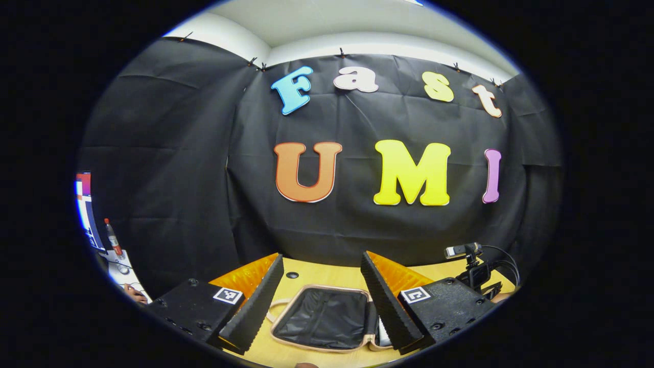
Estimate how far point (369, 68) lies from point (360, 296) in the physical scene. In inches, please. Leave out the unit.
42.0
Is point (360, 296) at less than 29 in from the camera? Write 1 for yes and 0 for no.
1
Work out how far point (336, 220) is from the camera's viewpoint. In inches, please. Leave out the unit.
24.4
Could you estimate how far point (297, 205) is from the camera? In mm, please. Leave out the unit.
656
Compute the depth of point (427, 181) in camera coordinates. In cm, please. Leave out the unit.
53.6
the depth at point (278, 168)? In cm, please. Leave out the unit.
67.8
